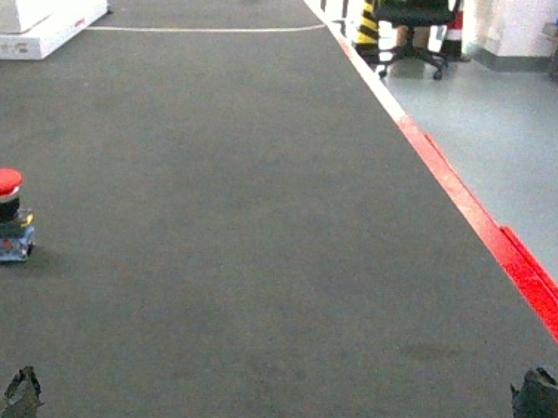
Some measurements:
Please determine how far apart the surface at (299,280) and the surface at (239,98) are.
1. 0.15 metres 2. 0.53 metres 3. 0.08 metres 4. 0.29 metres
2
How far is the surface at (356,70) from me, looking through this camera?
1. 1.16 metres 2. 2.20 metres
1
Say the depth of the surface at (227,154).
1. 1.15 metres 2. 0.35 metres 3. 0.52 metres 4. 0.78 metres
4
